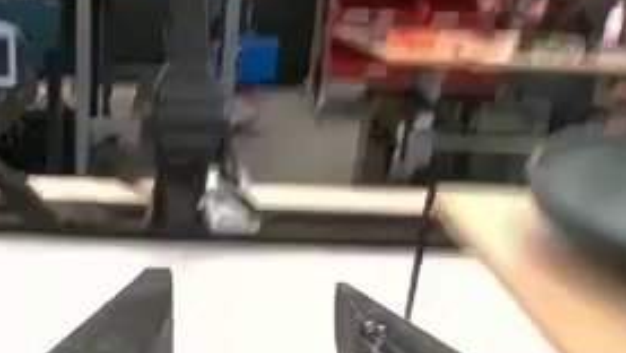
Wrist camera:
Next: depth of pixel (405,148) minus depth of pixel (581,299). A rough figure will do. Don't use digits.
Two hundred fifty-six centimetres

For pixel (536,159) and pixel (177,161), which is farther from the camera?
Pixel (177,161)

So how far is pixel (405,148) from pixel (177,161)? A rough figure will do. Don't use digits.
Two hundred twenty-seven centimetres

What's the depth to pixel (416,26)? A rough figure will do. Don't use digits.
Three hundred seventy-one centimetres

pixel (102,39) further from lens than pixel (590,87)
(yes/no)
No

distance from pixel (416,26) to pixel (102,39)? A rough figure will do. Don't use digits.
One hundred sixty-seven centimetres

